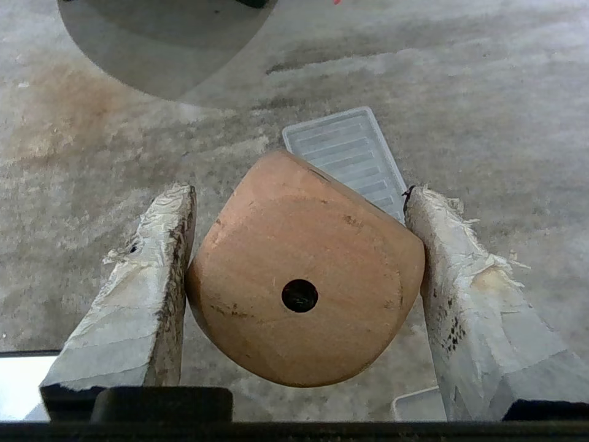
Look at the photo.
Prompt: What's the z-distance of the rug at (27, 185) from the camera? Tell me briefly.
Response: I'd say 78.7 cm.

Prompt: Camera distance of the ribbed lid at (345, 154)? Tell me briefly.
Response: It's about 77.6 cm away.

Prompt: Out of the surface at (419, 349) and the surface at (132, 53), which one is the farther away? Tell me briefly.
Response: My answer is the surface at (132, 53).

Prompt: Which is the more distant of the surface at (443, 151) and the surface at (405, 348)? Tell me briefly.
Response: It would be the surface at (443, 151).

Prompt: Depth estimate for the surface at (137, 168), please. Tell me briefly.
Response: It's roughly 78.8 cm from the lens.

Prompt: Quick one: depth of the surface at (196, 114)? Tell me briefly.
Response: The camera is 82.7 cm from the surface at (196, 114).

Prompt: Please report the distance between the lens and the surface at (48, 156). Tell me briefly.
Response: Maybe 80.9 cm.

